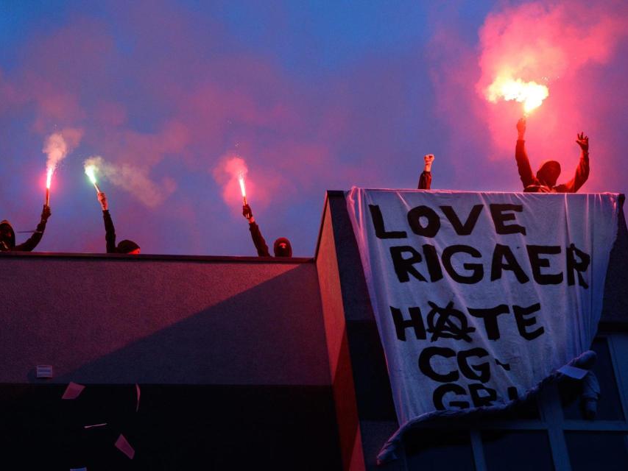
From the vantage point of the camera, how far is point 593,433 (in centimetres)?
977

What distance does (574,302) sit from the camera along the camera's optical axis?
10.4 m

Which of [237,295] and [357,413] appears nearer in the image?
[357,413]

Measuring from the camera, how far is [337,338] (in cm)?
1039

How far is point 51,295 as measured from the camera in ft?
35.5

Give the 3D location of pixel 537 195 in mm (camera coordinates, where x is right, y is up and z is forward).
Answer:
(2346, 421, 11063)

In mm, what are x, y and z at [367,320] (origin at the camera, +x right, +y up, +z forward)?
(504, -809, 10039)

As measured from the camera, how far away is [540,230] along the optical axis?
10845mm

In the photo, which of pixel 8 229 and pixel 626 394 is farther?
pixel 8 229

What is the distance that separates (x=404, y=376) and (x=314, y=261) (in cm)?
246

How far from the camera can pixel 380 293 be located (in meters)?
10.1

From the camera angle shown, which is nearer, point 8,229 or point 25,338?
point 25,338

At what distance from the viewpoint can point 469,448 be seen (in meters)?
9.48

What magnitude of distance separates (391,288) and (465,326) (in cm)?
80

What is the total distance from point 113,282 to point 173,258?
0.71 m

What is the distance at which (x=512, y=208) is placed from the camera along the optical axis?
10930mm

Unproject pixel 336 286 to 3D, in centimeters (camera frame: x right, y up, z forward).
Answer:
(22, -51, 1045)

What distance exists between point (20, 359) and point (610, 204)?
6276mm

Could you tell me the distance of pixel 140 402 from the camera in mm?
10226

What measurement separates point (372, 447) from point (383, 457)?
6.5 inches

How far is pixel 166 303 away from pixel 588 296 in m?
4.29
